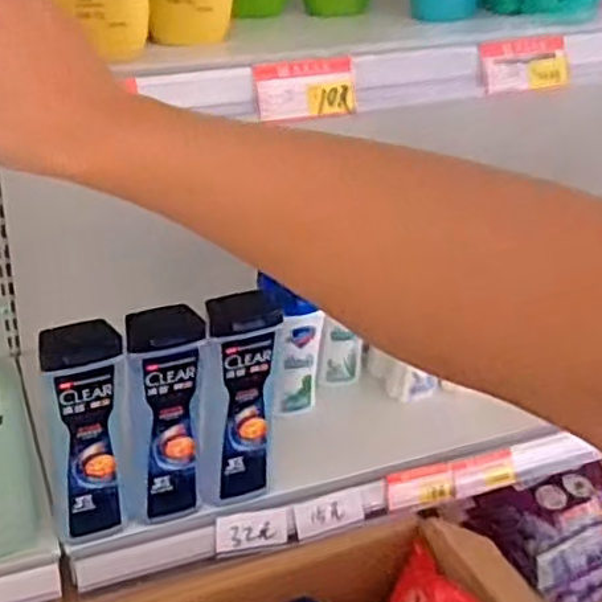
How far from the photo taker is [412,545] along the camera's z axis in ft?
2.593

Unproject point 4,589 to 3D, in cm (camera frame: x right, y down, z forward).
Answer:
(-25.0, 24.3, 63.6)

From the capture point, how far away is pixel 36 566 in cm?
65.1

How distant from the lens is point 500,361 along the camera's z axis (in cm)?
30.7

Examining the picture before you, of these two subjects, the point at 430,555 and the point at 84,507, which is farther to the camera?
the point at 430,555

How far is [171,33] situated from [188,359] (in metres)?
0.252

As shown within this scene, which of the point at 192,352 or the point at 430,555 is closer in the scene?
the point at 192,352

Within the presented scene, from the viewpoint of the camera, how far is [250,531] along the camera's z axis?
2.352 ft

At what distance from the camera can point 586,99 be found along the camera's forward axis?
3.636 ft

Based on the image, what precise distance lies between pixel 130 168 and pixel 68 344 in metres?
0.287

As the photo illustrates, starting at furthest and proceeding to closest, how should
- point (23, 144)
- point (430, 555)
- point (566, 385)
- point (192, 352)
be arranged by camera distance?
point (430, 555), point (192, 352), point (23, 144), point (566, 385)

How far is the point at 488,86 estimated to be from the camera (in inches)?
22.32

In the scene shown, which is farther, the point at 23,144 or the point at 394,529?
the point at 394,529

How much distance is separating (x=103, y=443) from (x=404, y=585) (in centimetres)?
34.0

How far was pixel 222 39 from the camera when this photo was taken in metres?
0.523

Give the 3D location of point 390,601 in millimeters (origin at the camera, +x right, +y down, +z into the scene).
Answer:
(81, 288, 789)

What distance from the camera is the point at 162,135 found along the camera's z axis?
327 mm

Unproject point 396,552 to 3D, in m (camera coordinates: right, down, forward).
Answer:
(0.086, 0.240, 0.785)

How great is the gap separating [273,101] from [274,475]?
44.7 centimetres

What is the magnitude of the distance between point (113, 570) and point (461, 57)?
506mm

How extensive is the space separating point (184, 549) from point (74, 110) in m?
0.481

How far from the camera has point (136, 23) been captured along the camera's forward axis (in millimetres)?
471

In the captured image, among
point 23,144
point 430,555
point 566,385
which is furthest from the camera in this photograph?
point 430,555
